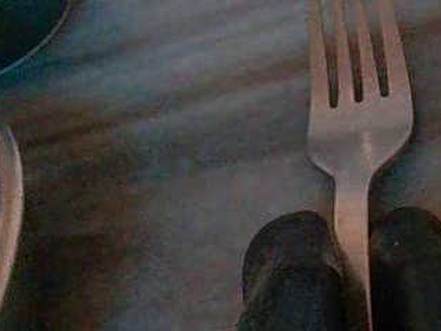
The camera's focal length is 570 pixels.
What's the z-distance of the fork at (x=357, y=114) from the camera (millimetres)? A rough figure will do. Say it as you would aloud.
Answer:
one hundred twenty-two millimetres
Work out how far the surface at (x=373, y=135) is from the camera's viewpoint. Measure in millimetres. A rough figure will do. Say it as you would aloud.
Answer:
one hundred seventeen millimetres
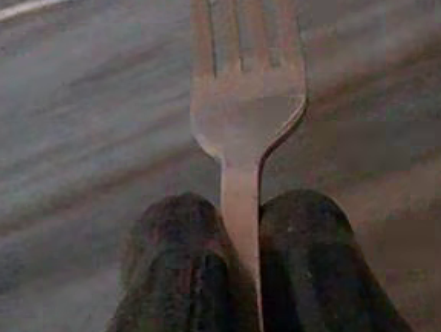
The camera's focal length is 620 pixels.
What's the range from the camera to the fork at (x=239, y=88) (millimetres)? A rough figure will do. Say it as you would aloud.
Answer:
one hundred twenty-two millimetres
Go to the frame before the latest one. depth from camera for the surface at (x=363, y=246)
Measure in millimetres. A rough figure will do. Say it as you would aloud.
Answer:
ninety-nine millimetres
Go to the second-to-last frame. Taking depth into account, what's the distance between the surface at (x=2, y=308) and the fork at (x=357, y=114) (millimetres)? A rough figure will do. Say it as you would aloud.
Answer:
seventy-nine millimetres
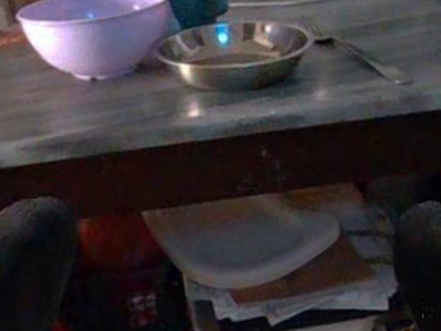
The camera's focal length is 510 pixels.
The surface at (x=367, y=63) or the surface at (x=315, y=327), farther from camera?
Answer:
the surface at (x=315, y=327)
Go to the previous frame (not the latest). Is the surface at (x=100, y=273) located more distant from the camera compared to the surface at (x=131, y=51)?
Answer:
no
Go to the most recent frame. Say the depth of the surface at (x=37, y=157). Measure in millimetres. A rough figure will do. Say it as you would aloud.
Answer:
three hundred seventy-two millimetres
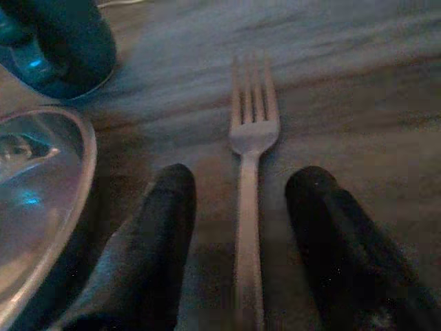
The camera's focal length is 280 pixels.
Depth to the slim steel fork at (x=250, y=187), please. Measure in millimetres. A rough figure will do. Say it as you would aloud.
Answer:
one hundred four millimetres
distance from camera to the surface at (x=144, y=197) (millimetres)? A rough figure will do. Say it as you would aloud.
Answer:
ninety-three millimetres
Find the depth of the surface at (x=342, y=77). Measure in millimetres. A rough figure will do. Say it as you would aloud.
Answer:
one hundred thirty-three millimetres
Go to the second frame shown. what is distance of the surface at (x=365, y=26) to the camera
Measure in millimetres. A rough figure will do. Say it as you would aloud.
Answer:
two hundred three millimetres
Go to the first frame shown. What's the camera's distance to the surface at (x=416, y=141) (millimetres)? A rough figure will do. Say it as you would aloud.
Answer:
one hundred fourteen millimetres
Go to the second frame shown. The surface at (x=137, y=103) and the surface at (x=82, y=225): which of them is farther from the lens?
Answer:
the surface at (x=137, y=103)
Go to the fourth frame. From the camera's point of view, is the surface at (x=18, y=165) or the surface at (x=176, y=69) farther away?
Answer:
the surface at (x=176, y=69)
